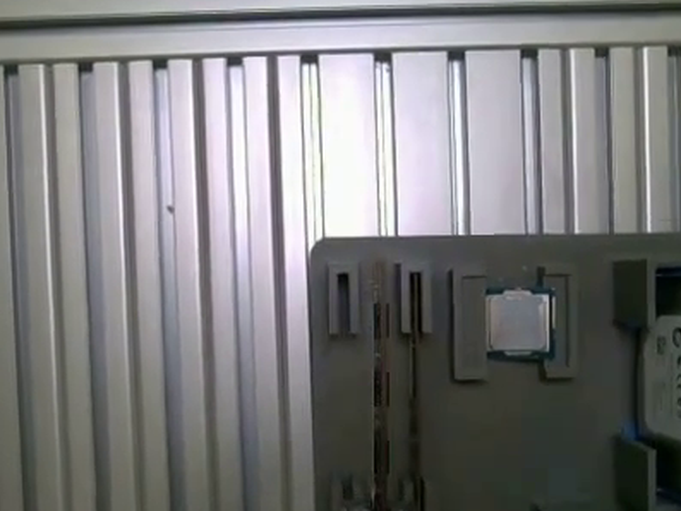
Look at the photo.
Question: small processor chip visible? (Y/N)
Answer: Y

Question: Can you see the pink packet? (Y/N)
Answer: N

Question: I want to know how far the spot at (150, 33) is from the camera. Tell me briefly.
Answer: Somewhere near 36.5 centimeters.

